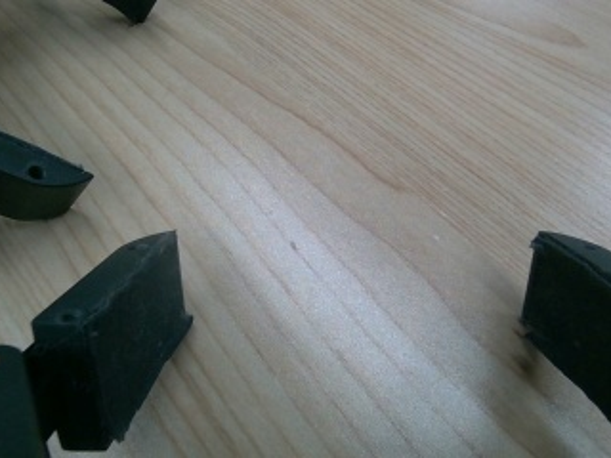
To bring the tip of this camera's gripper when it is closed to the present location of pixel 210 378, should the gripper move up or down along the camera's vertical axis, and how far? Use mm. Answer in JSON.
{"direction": "down", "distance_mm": 28}

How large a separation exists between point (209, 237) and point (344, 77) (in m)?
0.072

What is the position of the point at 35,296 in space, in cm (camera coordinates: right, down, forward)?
(-6.8, 1.7, 10.6)

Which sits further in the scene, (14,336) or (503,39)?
(503,39)

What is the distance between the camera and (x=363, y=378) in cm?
9.3

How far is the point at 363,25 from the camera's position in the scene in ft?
0.499

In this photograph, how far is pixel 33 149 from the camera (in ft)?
0.324

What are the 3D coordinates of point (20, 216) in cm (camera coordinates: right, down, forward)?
(-7.5, -0.3, 11.1)

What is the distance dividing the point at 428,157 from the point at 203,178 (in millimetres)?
66

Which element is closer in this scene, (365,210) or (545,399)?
(545,399)

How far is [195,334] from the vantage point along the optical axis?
0.327ft

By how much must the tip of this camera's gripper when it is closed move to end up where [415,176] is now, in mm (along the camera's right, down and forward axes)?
(19, -22, 7)

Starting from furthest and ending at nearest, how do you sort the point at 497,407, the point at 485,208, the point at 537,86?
the point at 537,86 → the point at 485,208 → the point at 497,407

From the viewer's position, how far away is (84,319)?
0.193 ft

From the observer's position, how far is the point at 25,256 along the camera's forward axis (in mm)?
111

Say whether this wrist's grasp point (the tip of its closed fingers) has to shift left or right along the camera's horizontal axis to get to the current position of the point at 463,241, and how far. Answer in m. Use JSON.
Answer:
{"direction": "right", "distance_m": 0.029}

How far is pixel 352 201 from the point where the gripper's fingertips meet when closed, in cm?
1.5

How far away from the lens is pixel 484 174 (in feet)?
0.390

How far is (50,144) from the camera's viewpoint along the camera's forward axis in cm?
13.0

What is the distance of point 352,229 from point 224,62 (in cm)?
7.9

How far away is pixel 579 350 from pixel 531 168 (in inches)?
2.53

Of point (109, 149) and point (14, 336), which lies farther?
point (109, 149)

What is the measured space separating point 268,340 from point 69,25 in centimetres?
14.2

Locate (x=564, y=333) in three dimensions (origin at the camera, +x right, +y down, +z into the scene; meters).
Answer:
(0.048, 0.019, 0.075)

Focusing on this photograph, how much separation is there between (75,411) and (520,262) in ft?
0.332

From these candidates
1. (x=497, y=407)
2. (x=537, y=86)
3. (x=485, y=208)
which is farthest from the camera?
(x=537, y=86)

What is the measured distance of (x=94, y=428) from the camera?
63 mm
